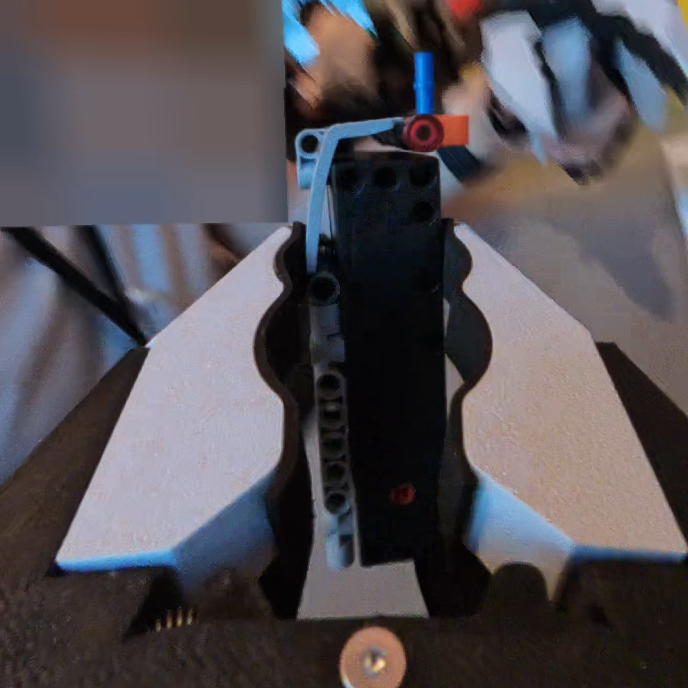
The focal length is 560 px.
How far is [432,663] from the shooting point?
0.178 ft

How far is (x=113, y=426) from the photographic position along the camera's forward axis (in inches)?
3.29

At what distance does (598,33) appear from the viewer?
24.8 centimetres

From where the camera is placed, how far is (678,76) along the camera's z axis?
0.191 metres

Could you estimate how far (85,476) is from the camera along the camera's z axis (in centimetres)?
7.7

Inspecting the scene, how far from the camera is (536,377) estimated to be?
0.282 feet

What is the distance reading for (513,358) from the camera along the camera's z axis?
8.9 centimetres

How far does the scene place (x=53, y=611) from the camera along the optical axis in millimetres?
64

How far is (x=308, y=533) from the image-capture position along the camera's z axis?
0.250 metres
